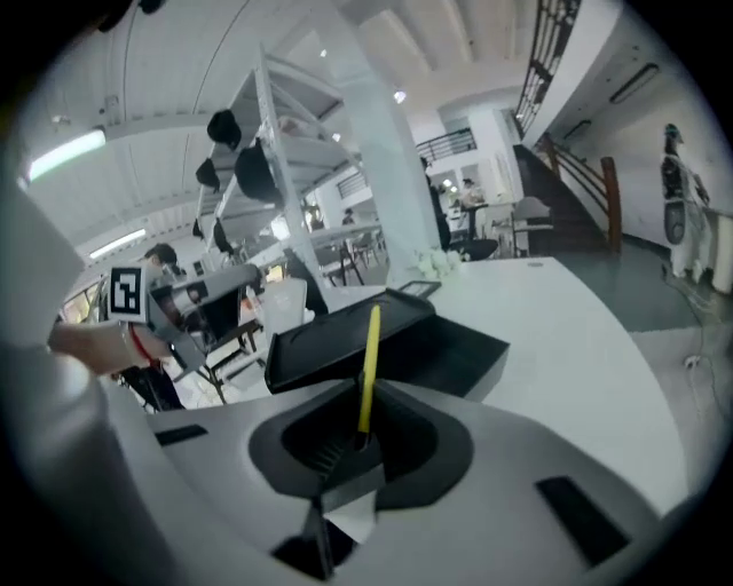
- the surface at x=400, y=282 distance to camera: 67.1 cm
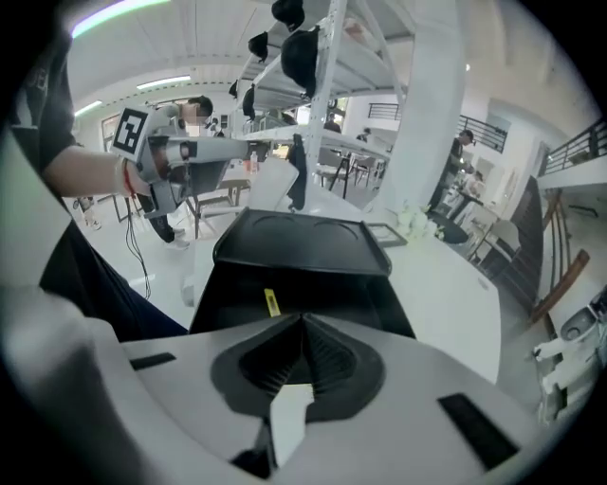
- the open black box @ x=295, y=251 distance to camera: 19.8 cm
